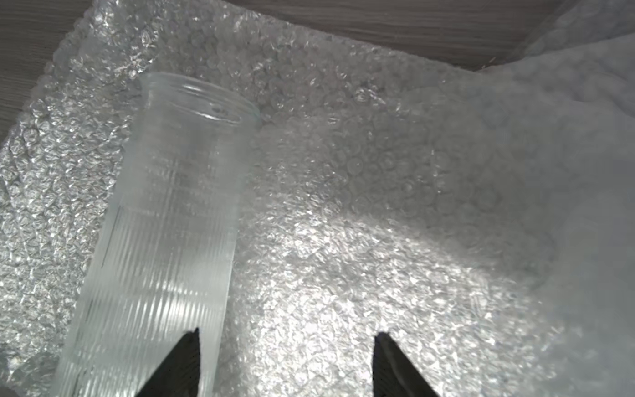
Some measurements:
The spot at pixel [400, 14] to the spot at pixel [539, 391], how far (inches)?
7.7 inches
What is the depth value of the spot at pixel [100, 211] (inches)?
7.7 inches
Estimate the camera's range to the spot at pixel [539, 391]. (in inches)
6.5 inches
